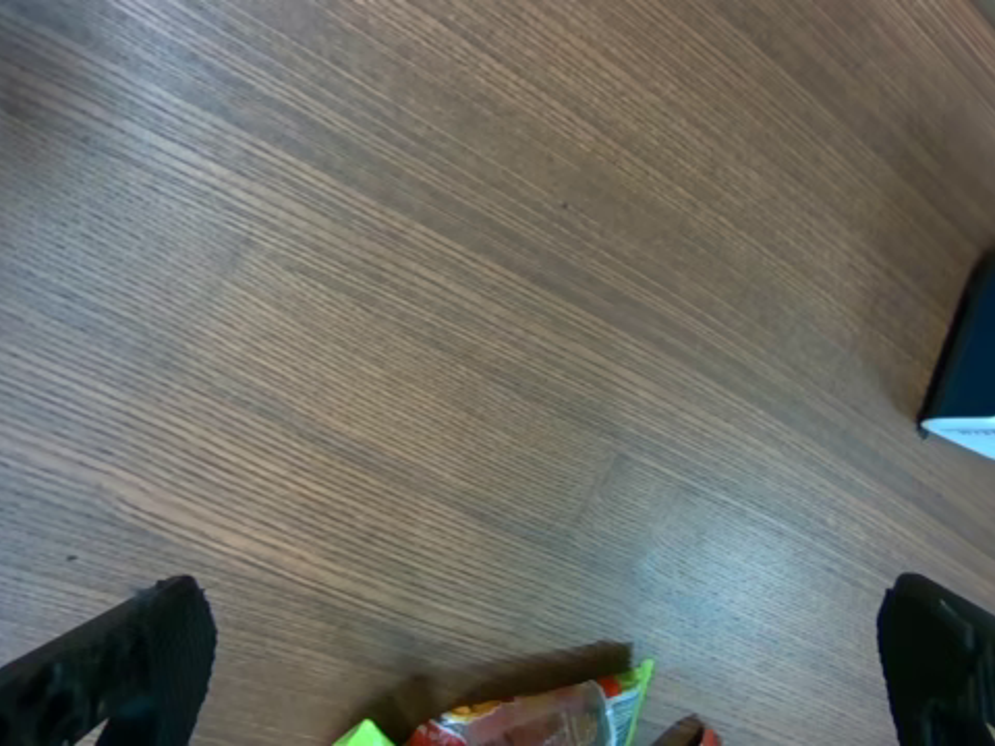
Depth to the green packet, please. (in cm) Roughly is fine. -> 27 centimetres
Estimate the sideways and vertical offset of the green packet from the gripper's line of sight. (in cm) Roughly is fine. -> Right: 2 centimetres and down: 17 centimetres
